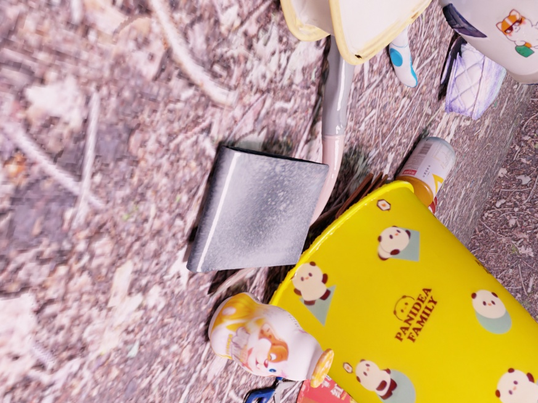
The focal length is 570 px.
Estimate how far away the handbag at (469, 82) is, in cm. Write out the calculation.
Opposite edges: (470, 45), (448, 112)
True size ~ 11.8 cm
Size in the image = sqrt((470 - 448)**2 + (112 - 45)**2) = 71 px
Distance from the camera = focal length * true size / size in the image = 570 * 11.8 / 71 = 94.7 cm
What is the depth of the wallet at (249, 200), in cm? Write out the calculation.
Opposite edges: (255, 150), (225, 270)
True size ~ 9.9 cm
Size in the image = sqrt((255 - 225)**2 + (270 - 150)**2) = 124 px
Distance from the camera = focal length * true size / size in the image = 570 * 9.9 / 124 = 45.5 cm
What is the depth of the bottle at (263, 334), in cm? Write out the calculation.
Opposite edges: (213, 314), (328, 372)
True size ~ 11.4 cm
Size in the image = sqrt((328 - 213)**2 + (372 - 314)**2) = 129 px
Distance from the camera = focal length * true size / size in the image = 570 * 11.4 / 129 = 50.4 cm
